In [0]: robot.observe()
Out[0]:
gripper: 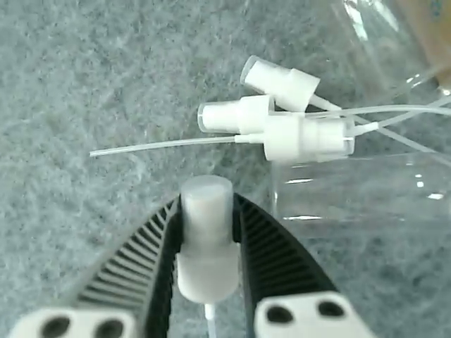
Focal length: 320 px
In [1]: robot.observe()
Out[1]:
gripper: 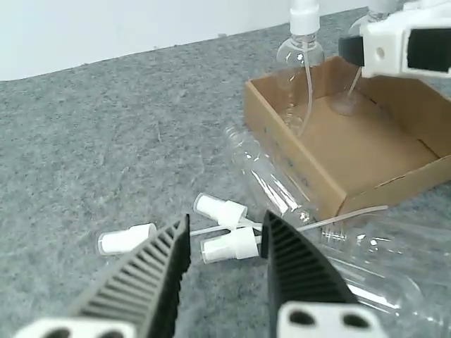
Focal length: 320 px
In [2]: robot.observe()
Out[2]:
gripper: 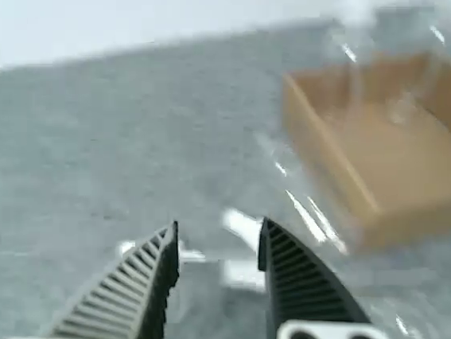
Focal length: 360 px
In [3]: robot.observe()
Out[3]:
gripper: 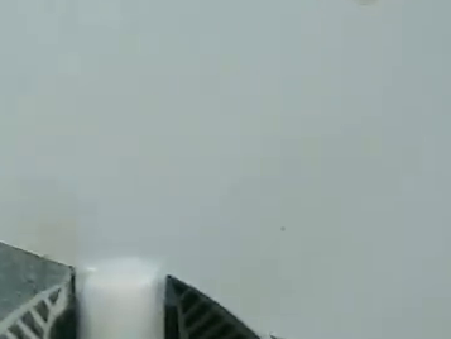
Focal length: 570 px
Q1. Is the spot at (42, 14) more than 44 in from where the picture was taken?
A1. No.

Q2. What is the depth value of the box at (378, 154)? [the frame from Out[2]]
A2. 12.2 in, roughly.

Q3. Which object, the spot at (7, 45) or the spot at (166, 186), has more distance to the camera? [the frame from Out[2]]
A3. The spot at (7, 45) is further.

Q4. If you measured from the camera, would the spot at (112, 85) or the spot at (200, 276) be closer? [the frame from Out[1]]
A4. The spot at (200, 276) is nearer.

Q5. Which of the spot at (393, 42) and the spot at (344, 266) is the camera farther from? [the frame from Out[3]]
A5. I think the spot at (344, 266).

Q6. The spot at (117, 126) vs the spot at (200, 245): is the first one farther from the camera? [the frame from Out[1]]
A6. Yes.

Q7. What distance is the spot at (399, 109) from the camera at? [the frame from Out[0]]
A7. 6.8 in from the camera.

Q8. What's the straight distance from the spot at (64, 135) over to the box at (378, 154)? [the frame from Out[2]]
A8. It comes to 10.4 in.

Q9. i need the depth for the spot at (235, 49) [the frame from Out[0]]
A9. Roughly 7.3 in.

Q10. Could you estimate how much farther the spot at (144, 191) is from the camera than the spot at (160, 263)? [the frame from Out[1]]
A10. Around 7.5 in deeper.

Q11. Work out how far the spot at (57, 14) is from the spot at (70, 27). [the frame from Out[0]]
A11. approx 0.5 in

